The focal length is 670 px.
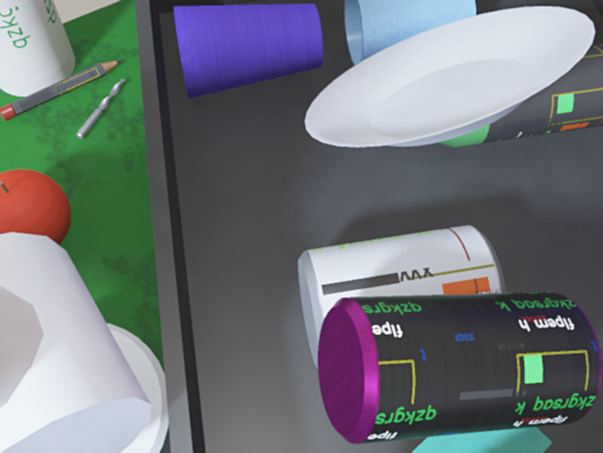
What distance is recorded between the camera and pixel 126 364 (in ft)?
1.01

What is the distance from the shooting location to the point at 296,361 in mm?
425

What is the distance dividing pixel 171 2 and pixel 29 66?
0.14 m

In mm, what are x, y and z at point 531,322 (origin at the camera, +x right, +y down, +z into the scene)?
(106, 44, 311)

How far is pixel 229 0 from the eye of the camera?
23.01 inches

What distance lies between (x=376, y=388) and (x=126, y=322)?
21.9cm

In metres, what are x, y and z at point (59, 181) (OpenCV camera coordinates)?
(-0.180, -0.033, 0.496)

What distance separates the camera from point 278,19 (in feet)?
1.62

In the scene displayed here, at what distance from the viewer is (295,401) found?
16.21 inches

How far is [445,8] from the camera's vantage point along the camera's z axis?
1.679 ft

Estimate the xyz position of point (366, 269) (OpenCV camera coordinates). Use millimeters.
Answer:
(37, 24, 376)

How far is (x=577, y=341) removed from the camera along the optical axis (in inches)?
12.28

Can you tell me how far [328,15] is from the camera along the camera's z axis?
583 millimetres

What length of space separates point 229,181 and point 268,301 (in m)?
0.10

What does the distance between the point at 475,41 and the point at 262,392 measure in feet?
0.92

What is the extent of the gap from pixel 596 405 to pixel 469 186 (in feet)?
0.56

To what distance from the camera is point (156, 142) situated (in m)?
0.42

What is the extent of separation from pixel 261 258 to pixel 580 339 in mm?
219
